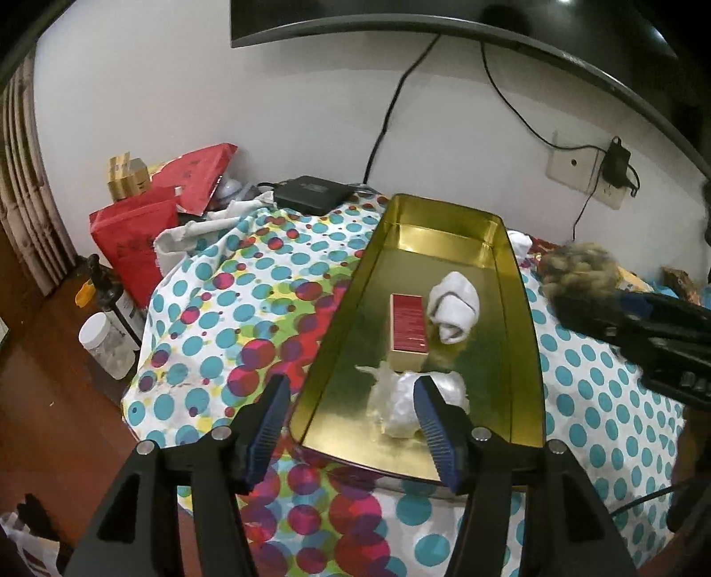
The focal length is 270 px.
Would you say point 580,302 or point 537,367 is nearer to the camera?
point 580,302

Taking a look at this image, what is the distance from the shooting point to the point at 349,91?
341 mm

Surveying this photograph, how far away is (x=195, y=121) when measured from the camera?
0.439m

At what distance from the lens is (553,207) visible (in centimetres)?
34.9

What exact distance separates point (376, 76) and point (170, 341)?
0.462m

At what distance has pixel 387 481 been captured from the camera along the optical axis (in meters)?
0.128

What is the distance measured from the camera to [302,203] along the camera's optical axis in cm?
39.8

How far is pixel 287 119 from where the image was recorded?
404 millimetres

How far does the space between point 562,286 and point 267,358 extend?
22.5cm

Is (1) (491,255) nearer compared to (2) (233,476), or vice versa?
(2) (233,476)

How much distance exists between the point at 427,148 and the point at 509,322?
306mm

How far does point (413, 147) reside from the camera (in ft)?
1.254

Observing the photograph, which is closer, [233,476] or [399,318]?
[233,476]

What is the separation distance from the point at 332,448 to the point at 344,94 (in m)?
0.481

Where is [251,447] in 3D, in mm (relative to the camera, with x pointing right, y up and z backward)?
(-29, -42, -69)

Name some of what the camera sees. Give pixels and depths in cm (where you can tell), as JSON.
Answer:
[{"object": "polka-dot cloth", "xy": [249, 311], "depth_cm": 26.4}, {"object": "crumpled clear plastic bag", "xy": [402, 406]}, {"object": "red carton", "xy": [409, 324], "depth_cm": 20.8}, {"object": "rolled white sock", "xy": [456, 309], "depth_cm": 21.8}]

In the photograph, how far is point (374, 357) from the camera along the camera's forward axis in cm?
22.5

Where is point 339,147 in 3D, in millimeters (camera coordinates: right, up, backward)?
(-19, 280, -421)
